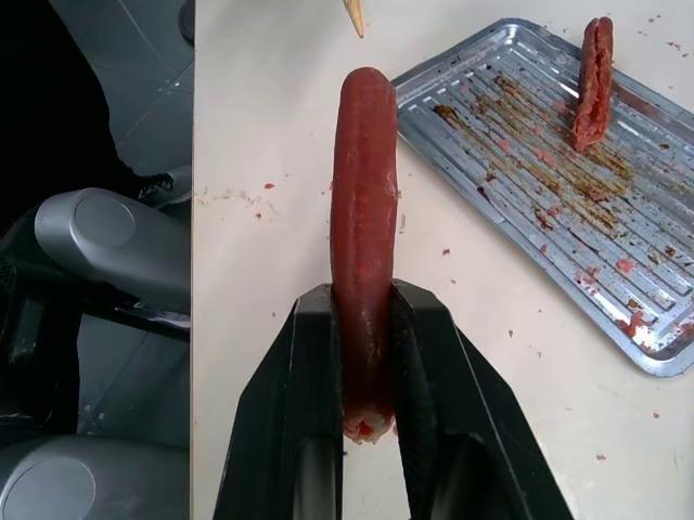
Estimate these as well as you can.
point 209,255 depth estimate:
10 inches.
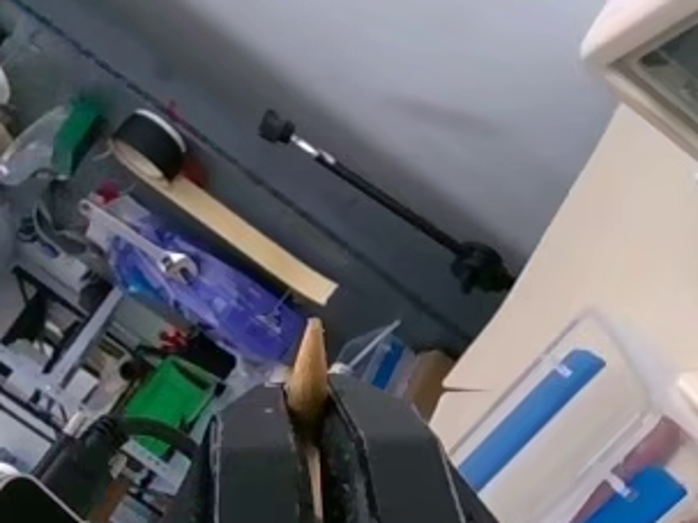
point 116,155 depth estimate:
51 inches.
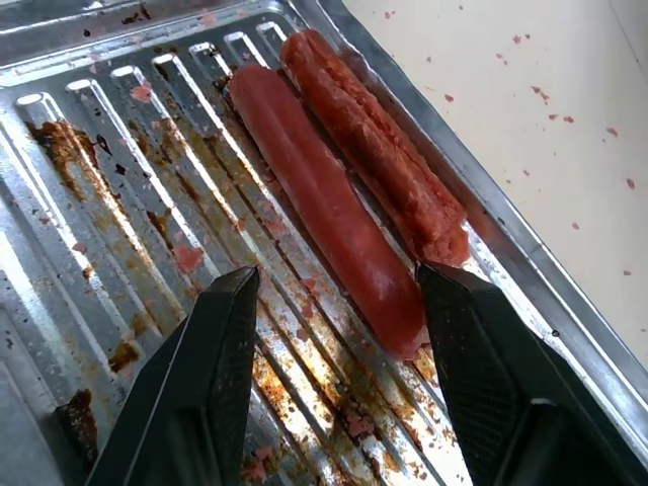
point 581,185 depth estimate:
6 inches.
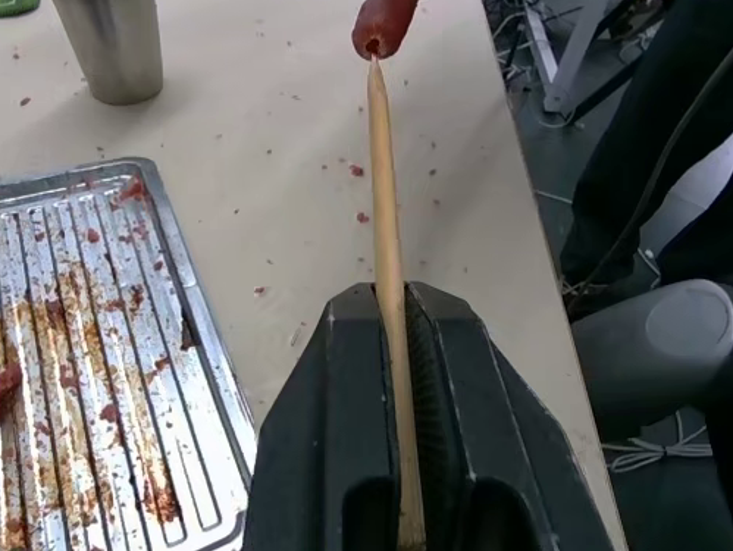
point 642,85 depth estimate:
34 inches.
